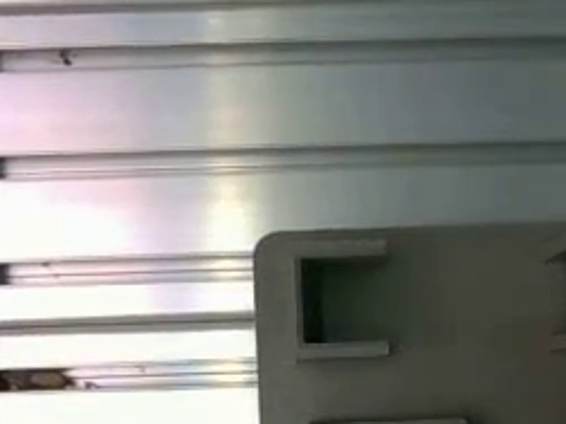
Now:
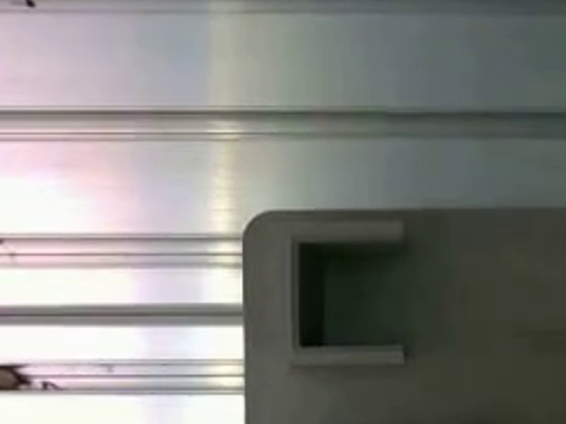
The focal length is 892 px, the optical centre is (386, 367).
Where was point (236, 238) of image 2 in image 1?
[248, 256]
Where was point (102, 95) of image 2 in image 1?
[131, 138]
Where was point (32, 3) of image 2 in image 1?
[69, 63]
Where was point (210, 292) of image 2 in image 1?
[226, 302]
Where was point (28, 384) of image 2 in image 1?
[73, 384]
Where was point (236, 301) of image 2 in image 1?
[249, 308]
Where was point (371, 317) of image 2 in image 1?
[363, 318]
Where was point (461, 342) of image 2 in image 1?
[439, 337]
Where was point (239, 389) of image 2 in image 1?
[252, 382]
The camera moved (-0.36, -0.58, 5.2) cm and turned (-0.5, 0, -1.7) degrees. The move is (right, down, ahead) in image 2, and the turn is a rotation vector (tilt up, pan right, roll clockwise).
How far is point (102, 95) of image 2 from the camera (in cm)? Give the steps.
Same point in image 1: (131, 138)
Lens distortion: small
Corrected for the turn = (131, 138) rotated by (0.5, 0, 1.7) degrees = (137, 122)
Parallax in x = 137 - 102 = 35 px
Pixels from centre = 137 - 386 = -249 px
Depth = (focal length · move right - pixels from centre · move ahead) / parallax = (892 · (-0.36) - (-249) · 5.2) / 35 = (-321.12 - (-1294.8)) / 35 = 973.68 / 35 = 27.8 cm
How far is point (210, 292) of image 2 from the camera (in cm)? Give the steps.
Same point in image 1: (226, 302)
Lens distortion: small
Corrected for the turn = (226, 302) rotated by (0.5, 0, 1.7) degrees = (228, 289)
Parallax in x = 228 - 210 = 18 px
Pixels from centre = 228 - 386 = -158 px
Depth = (focal length · move right - pixels from centre · move ahead) / parallax = (892 · (-0.36) - (-158) · 5.2) / 18 = (-321.12 - (-821.6)) / 18 = 500.48 / 18 = 27.8 cm
